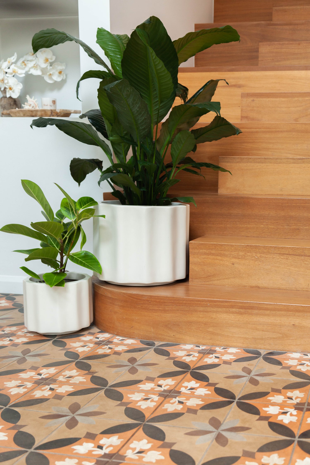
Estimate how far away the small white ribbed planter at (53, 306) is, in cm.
183.7
